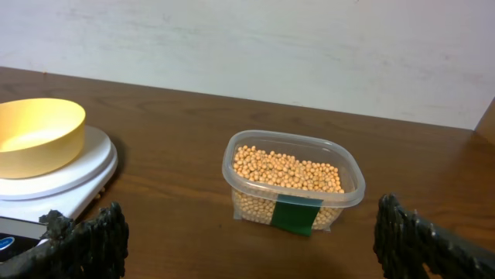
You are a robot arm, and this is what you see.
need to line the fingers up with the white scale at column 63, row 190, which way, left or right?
Left
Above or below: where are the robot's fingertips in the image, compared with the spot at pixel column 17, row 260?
Above
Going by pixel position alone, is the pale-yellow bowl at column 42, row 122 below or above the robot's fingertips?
Above
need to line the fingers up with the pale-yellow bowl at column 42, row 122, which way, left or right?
Left
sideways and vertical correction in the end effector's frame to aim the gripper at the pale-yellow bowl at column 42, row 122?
Left: 265 millimetres, then down: 45 millimetres
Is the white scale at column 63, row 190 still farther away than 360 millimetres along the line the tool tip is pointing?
No
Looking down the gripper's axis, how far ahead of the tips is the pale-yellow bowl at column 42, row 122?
~228 millimetres
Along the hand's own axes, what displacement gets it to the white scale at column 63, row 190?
Left: 199 millimetres, then down: 93 millimetres, then forward: 149 millimetres
